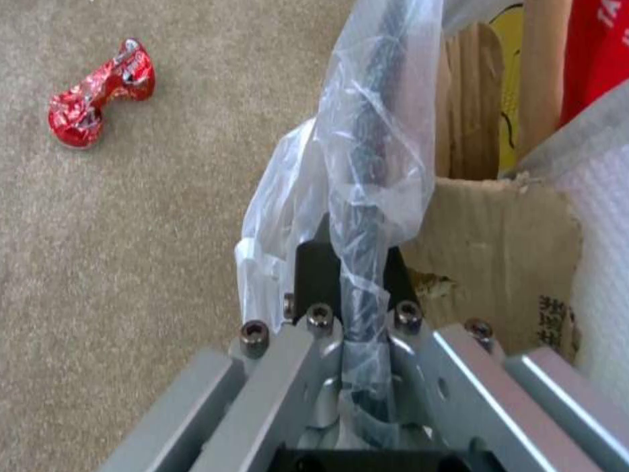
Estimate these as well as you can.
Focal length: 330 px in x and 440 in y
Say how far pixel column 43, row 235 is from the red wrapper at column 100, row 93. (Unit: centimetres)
Approximately 13.1 centimetres.

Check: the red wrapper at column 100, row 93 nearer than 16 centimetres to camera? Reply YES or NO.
NO.

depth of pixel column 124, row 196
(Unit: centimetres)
I'd estimate 37.1 centimetres.

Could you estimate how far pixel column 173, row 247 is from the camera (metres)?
Around 0.363 metres.

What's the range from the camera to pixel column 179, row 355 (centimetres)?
32.9 centimetres, roughly.

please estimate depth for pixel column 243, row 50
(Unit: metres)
About 0.474 metres.

